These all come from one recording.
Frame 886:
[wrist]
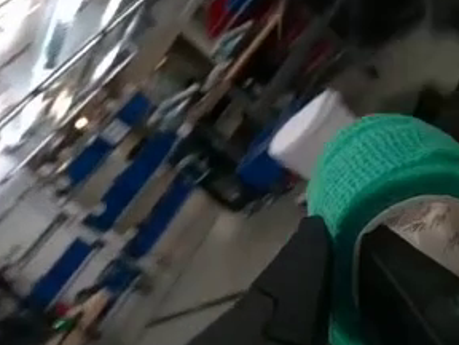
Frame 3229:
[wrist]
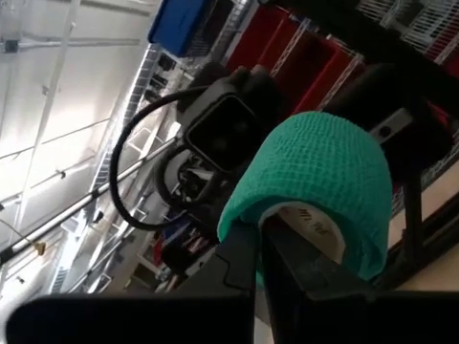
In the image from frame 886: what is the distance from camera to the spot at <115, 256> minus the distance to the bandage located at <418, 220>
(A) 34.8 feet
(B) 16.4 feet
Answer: B
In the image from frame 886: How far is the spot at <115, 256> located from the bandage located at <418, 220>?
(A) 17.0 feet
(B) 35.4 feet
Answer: A
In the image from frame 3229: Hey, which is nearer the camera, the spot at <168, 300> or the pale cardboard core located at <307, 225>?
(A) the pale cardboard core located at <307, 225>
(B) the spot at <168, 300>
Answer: B
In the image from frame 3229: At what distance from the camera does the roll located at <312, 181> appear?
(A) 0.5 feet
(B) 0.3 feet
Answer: B
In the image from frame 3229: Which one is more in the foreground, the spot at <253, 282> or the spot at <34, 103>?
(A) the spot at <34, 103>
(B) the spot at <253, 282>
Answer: B
